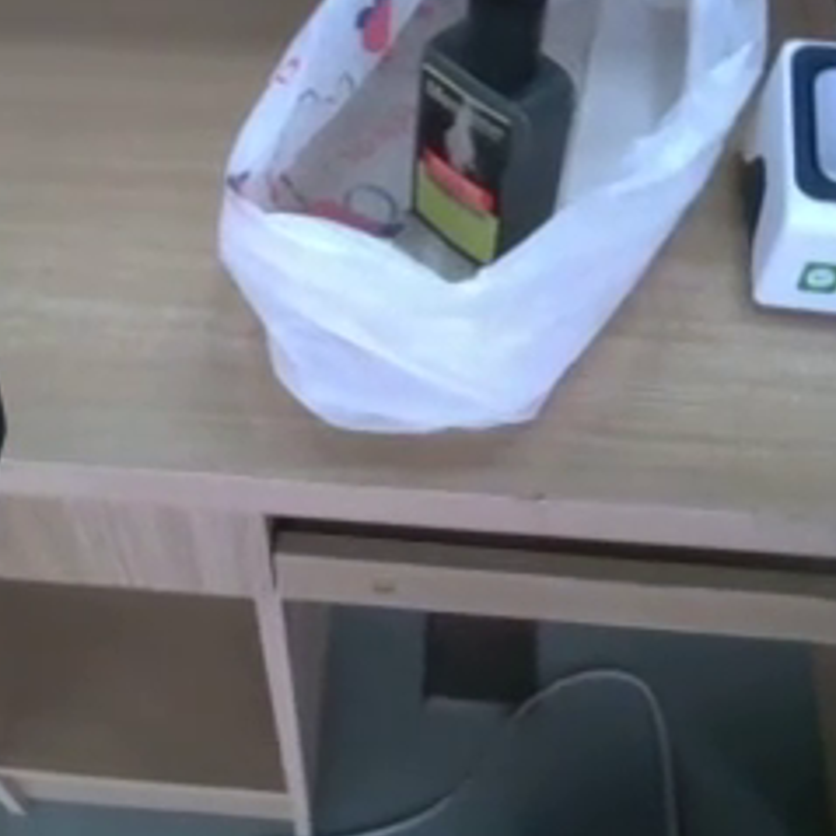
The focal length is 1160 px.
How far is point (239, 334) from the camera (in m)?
0.51
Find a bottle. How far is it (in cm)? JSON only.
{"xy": [494, 85], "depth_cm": 45.3}
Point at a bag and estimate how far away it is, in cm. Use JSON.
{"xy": [418, 351], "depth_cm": 42.7}
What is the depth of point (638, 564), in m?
0.54
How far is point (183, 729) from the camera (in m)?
1.01
